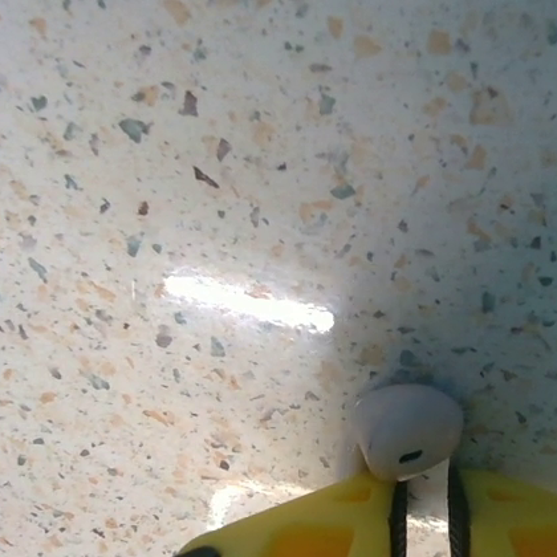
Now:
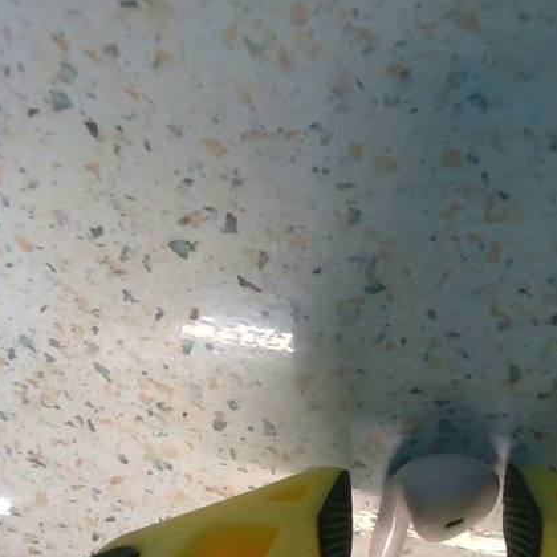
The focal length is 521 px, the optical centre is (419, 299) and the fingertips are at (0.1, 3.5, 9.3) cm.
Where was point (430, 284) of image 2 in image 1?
[404, 191]
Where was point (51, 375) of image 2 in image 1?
out of view
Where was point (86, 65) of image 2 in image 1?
out of view
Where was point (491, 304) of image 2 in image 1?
[468, 219]
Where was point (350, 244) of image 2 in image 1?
[321, 138]
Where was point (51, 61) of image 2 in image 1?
out of view
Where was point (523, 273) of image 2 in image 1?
[506, 186]
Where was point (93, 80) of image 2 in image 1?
out of view
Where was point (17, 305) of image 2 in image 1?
out of view
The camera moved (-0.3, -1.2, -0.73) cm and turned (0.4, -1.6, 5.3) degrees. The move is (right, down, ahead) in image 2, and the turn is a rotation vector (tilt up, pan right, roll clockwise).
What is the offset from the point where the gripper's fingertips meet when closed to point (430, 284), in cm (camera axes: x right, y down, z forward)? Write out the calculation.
Same point in image 1: (404, 191)
Lens distortion: small
Without the rotation = (404, 191) rotated by (-0.4, 1.6, -5.3) degrees = (409, 196)
Disparity in y = 196 - 284 = -88 px
Pixels from centre = 196 - 299 = -103 px
Depth = (focal length * move down - pixels from centre * move ahead) / disparity = (521 * (-1.2) - (-103) * (-0.73)) / (-88) = (-625.2 - 75.19) / (-88) = -700.39 / (-88) = 8.0 cm
Right of the camera = (x - centre x) * depth / focal length = (430 - 419) * 8.0 / 521 = 0.2 cm
Down from the camera = (y - centre y) * depth / focal length = (284 - 299) * 8.0 / 521 = -0.2 cm
Offset = (right, down, depth) - fingertips = (0.2, -0.2, 8.0) - (0.1, 3.5, 9.3) = (0.1, -3.7, -1.3) cm
Between the fingers? no
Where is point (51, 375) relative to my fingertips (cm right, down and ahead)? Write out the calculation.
Same point in image 1: out of view, so can't triangulate
Depth ≈ 9.8 cm
Right of the camera ≈ -7.1 cm
Down from the camera ≈ 1.5 cm
Offset = (right, down, depth) - fingertips = (-7.1, 1.5, 9.8) - (0.1, 3.5, 9.3) = (-7.2, -2.0, 0.5) cm
Between the fingers? no
